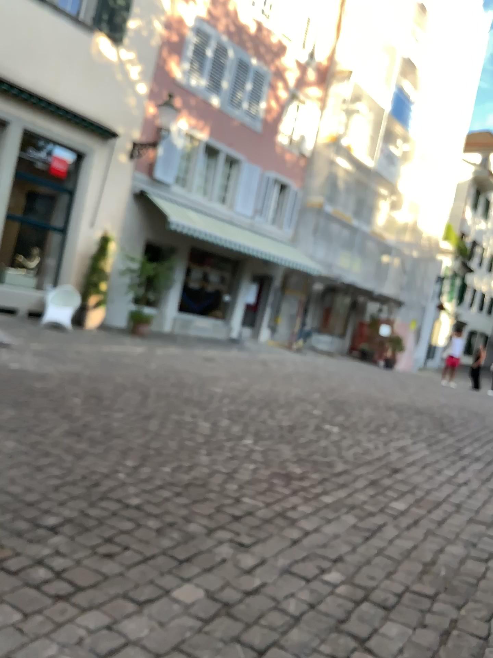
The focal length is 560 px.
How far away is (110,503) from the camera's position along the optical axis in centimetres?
307

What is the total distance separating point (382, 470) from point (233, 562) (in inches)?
95.1

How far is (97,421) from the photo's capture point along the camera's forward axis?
15.9ft

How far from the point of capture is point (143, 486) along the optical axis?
11.3ft

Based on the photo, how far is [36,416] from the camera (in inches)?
186

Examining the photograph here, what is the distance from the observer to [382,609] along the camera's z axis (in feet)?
7.80

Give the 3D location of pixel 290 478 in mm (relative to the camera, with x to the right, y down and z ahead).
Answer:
(324, 1137, 4066)

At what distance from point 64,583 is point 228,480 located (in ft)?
5.59

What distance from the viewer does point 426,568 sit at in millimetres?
2850

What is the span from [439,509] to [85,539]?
244 centimetres

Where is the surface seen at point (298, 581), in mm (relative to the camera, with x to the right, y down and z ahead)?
(234, 1161, 2504)

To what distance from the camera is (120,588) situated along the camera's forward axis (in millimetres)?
2236

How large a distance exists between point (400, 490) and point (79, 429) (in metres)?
2.55

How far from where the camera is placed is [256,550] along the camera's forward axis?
2.76 metres

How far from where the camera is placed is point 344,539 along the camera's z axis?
3059 mm

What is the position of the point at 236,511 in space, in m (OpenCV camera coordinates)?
(-0.05, 1.11, 3.26)
